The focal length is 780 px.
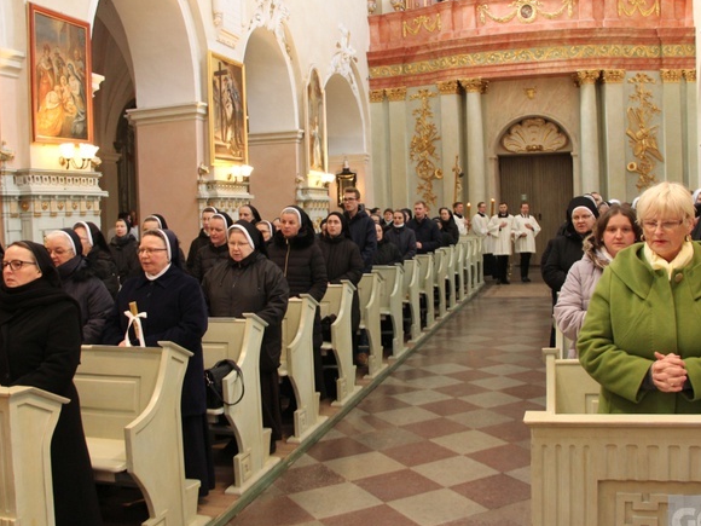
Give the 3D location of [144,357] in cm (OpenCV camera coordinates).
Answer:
(-106, 48, 406)

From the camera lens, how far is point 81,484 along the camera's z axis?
3435 millimetres

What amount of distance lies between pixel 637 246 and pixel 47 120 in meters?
6.79

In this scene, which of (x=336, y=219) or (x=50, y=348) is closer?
(x=50, y=348)

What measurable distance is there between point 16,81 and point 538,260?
51.0ft

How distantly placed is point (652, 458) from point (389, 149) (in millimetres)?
17834

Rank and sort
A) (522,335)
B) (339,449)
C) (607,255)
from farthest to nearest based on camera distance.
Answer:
1. (522,335)
2. (339,449)
3. (607,255)

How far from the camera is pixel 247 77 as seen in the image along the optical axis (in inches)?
566

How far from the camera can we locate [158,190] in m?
11.3

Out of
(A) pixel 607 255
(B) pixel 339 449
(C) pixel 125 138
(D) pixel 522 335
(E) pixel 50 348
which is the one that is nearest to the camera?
(E) pixel 50 348

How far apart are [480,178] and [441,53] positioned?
3.19m

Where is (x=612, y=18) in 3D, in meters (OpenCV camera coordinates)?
(6.15, -5.74, 18.05)

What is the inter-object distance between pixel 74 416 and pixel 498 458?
9.66 ft

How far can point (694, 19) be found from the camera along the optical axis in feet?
58.7

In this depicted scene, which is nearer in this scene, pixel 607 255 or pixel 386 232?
pixel 607 255

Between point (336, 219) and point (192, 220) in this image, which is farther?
point (192, 220)

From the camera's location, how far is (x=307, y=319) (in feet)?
19.7

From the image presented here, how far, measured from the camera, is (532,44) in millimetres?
18263

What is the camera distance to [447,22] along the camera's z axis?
18817mm

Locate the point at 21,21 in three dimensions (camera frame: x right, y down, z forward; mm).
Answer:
(-3227, -2371, 7724)

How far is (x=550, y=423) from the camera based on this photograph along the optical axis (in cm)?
246

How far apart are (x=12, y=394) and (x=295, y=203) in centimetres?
1165

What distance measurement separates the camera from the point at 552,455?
248 cm
